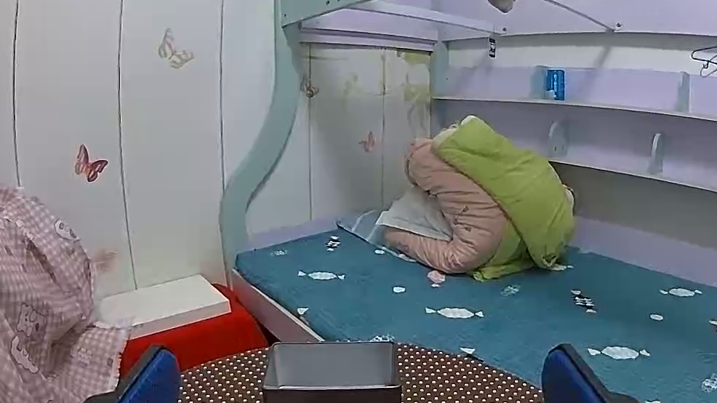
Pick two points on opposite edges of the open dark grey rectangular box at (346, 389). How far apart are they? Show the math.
Real size: about 13.9 cm
Edge pixels: (262, 390), (401, 389)
Size in pixels = sqrt((401 - 262)^2 + (390 - 389)^2) = 139 px
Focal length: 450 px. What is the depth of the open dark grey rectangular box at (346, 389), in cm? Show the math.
Distance = focal length * real size / size in pixels = 450 * 13.9 / 139 = 45.0 cm
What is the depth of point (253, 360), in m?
0.590
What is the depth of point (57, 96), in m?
1.236
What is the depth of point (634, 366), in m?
0.941
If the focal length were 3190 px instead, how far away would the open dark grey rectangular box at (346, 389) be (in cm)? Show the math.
Distance = focal length * real size / size in pixels = 3190 * 13.9 / 139 = 319.0 cm
